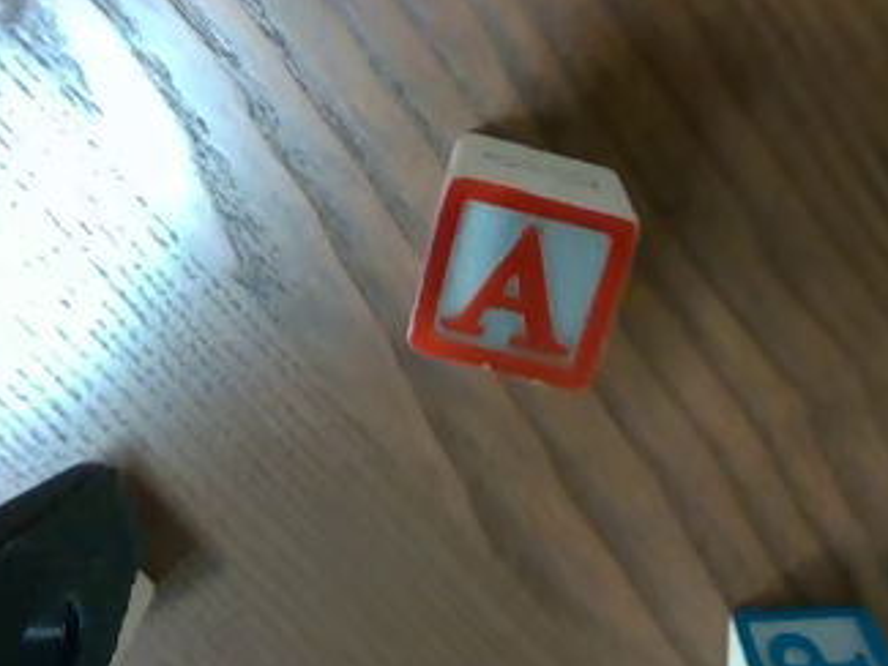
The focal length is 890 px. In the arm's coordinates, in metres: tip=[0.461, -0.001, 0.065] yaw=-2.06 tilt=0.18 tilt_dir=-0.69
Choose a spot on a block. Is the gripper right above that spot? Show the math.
Block: at (534, 225)
Spot straight below the gripper: (488, 344)
Offset right in the image ≈ 0.006 m
Offset up in the image ≈ 0.019 m
Image right, in the arm's axes = (cos(yaw), sin(yaw)) = (cos(-2.06), sin(-2.06)) = (-0.470, -0.883)
Image up, in the arm's axes = (-sin(yaw), cos(yaw)) = (0.883, -0.470)
Move = offset right * image right + offset up * image up = 0.006 * (-0.470, -0.883) + 0.019 * (0.883, -0.470) = (0.014, -0.014) m
Target = tip + move = (0.461, -0.001) + (0.014, -0.014) = (0.475, -0.015) m
Length of the move = sqrt(0.014^2 + (-0.014)^2) = 0.01980 m
Lined up (within 0.02 m)? 0.01980 < 0.02, so yes
